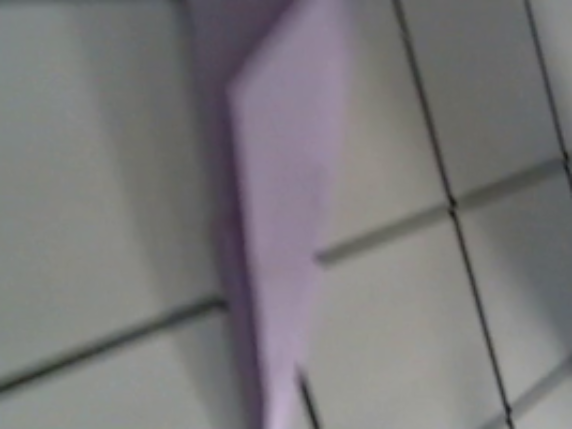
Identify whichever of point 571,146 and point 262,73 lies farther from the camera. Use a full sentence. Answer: Of point 571,146 and point 262,73, the more distant from the viewpoint is point 571,146.
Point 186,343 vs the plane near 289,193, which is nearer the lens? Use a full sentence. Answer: When point 186,343 and the plane near 289,193 are compared by distance to the camera, the closer is point 186,343.
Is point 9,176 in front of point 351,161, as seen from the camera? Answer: yes
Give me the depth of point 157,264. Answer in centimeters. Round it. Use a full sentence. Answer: From the viewpoint of this photo, point 157,264 is 19 cm away.
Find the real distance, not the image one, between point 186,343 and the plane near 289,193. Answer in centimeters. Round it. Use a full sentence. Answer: The 3D distance between point 186,343 and the plane near 289,193 comes to 6 cm.
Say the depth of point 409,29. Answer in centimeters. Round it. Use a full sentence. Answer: The z-distance from the camera to point 409,29 is 26 cm.
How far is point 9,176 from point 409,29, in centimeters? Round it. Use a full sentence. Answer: distance from point 9,176 to point 409,29 is roughly 17 cm
